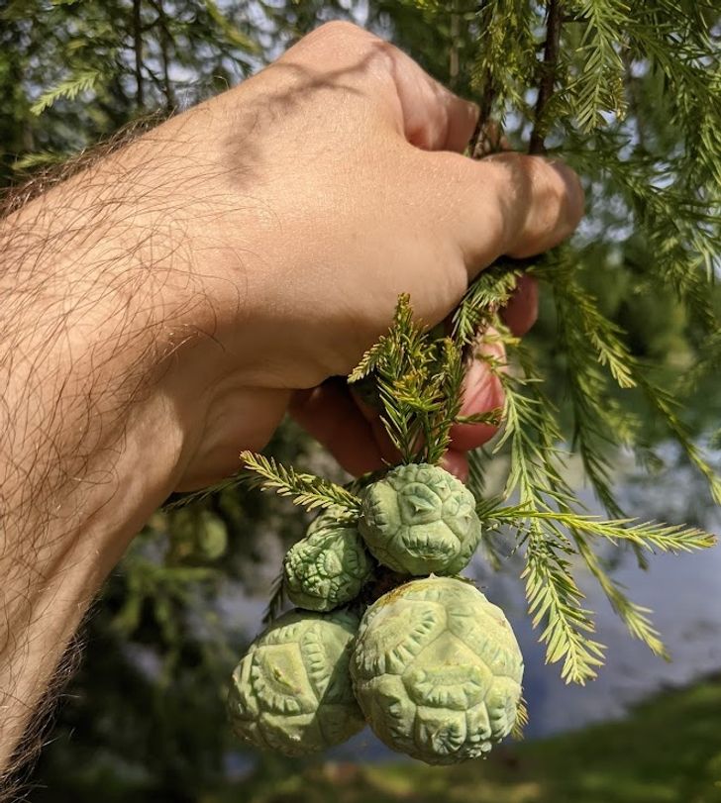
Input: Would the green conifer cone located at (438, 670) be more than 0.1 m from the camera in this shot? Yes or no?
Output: Yes.
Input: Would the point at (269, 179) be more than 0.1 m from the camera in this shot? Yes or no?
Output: Yes.
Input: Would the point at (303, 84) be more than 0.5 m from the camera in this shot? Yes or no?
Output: No.
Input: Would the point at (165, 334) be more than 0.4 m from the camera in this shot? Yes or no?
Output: No.
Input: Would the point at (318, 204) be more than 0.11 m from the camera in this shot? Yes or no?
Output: Yes.
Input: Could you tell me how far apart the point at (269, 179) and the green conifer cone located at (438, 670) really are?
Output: Approximately 114 mm.
